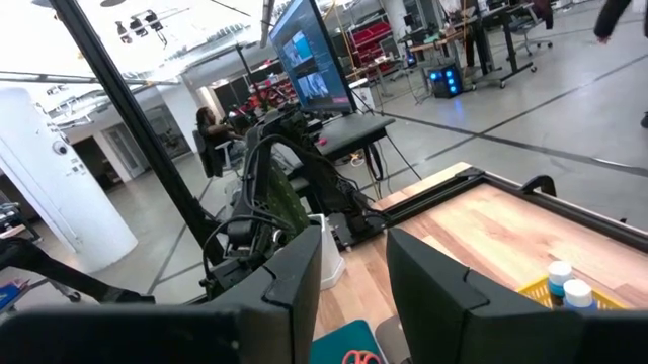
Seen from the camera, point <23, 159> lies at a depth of 3.42 m.
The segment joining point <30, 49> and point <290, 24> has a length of 3.66 m.
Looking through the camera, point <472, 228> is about 0.75 m away.
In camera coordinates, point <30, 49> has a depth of 3.39 m.
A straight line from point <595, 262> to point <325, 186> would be 0.54 m long.
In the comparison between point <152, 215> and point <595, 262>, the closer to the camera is point <595, 262>.
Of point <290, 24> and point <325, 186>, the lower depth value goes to point <325, 186>.
